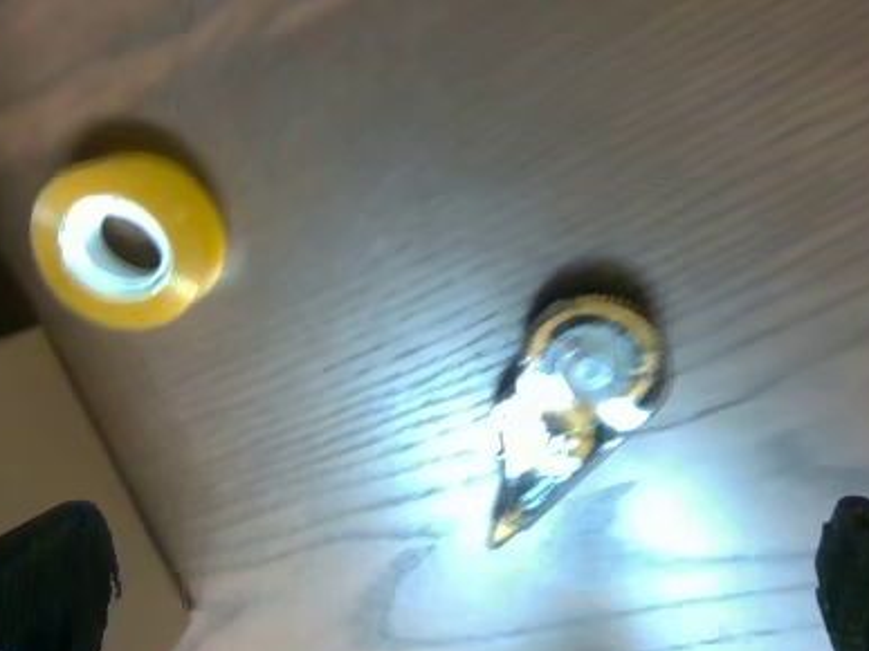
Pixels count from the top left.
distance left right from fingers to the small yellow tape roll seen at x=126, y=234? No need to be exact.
It's 11cm left.
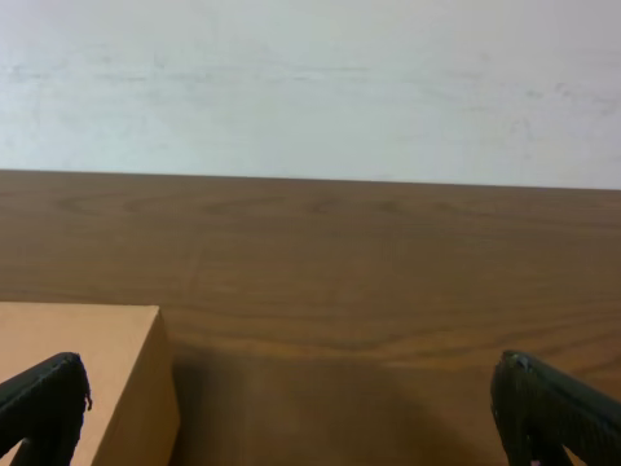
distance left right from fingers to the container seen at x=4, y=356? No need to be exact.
It's 13cm left.
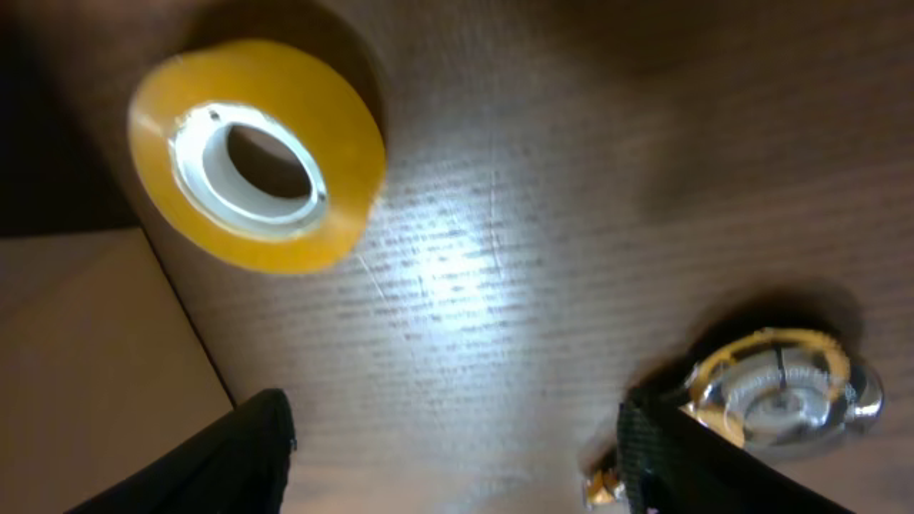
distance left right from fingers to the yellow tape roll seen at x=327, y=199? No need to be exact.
It's 3cm left.
